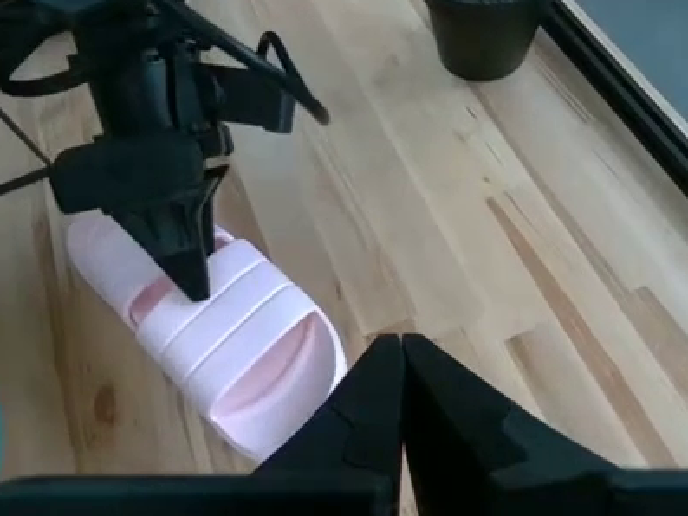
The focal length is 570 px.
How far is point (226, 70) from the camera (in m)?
0.308
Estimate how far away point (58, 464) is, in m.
0.408
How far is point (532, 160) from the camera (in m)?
0.484
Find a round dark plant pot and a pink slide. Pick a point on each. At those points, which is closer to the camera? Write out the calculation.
Round dark plant pot: at (486, 32), depth ≈ 46.9 cm
Pink slide: at (243, 345), depth ≈ 33.2 cm
Compare the depths: 33.2 < 46.9
Closer to the camera: pink slide
